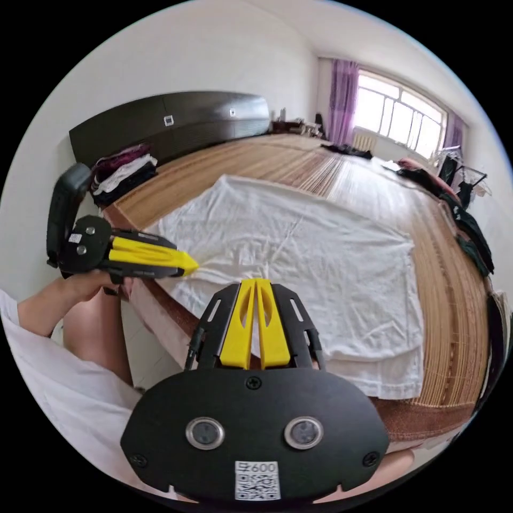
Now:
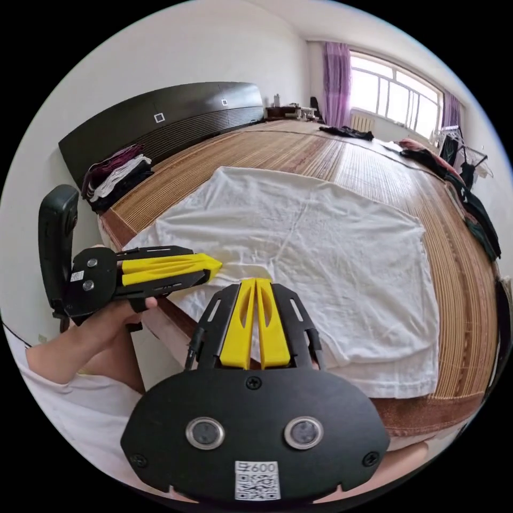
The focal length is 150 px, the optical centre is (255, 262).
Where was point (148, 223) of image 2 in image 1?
[150, 221]
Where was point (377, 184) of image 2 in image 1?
[369, 201]
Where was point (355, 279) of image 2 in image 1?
[341, 284]
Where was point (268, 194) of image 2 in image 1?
[266, 204]
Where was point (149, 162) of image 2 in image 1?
[155, 163]
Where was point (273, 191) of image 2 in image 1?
[272, 202]
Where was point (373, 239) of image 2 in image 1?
[361, 250]
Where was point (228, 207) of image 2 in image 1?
[229, 213]
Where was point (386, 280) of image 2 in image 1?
[370, 287]
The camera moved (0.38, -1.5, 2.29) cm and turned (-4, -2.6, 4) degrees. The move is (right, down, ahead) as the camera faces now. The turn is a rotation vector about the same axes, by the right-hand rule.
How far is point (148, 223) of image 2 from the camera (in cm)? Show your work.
Same point in image 1: (150, 221)
Lens distortion: too large to triangulate
Estimated depth ≈ 34.5 cm
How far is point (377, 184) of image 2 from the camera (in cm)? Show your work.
Same point in image 1: (369, 201)
Lens distortion: too large to triangulate
Estimated depth ≈ 36.9 cm
